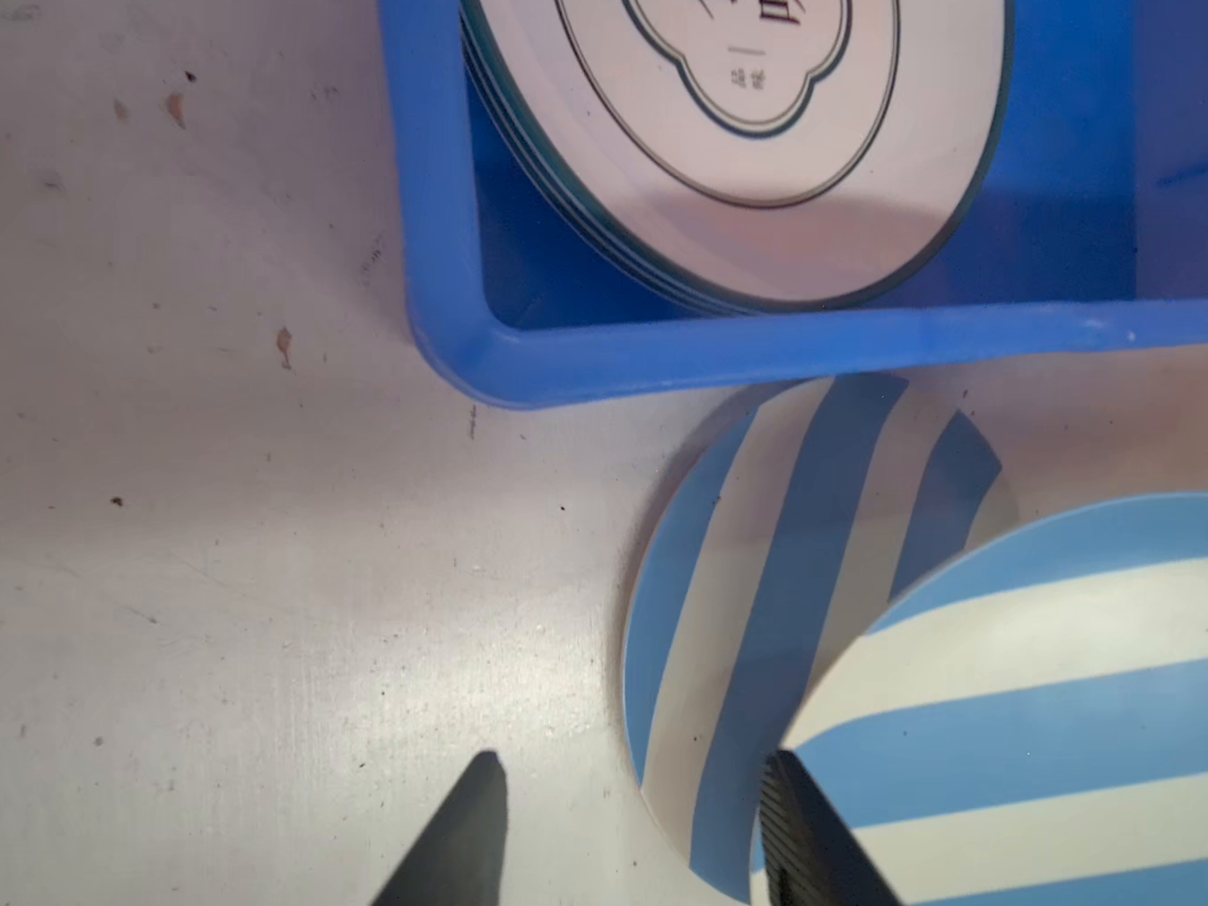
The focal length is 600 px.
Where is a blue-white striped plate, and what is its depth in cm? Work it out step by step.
Position in the image: (848, 487)
Endpoints: (641, 792), (926, 393)
Apparent span = √((926 − 641)² + (792 − 393)²) = 490 px
Real span ≈ 18.7 cm
Depth = focal length × real span / apparent span = 600 × 18.7 / 490 = 22.9 cm
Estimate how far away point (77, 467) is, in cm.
15.8
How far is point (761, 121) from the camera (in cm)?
20.5
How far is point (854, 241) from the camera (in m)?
0.206
